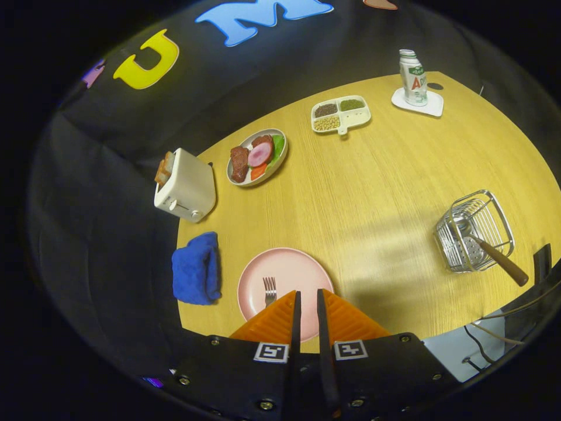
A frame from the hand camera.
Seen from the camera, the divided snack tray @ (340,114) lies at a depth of 0.419 meters.
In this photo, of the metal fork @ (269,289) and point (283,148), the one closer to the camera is the metal fork @ (269,289).
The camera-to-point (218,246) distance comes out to 0.467 meters.
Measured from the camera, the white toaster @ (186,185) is 0.429 meters away.
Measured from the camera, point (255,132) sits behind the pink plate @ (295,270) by 0.274 meters.
